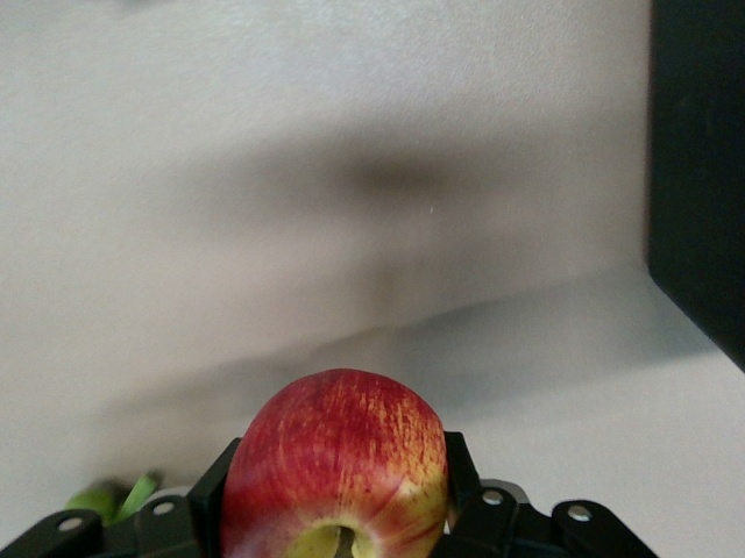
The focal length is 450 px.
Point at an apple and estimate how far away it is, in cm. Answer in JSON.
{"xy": [338, 473], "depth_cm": 11.5}
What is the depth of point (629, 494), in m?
0.229
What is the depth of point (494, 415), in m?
0.206
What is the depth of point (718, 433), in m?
0.212
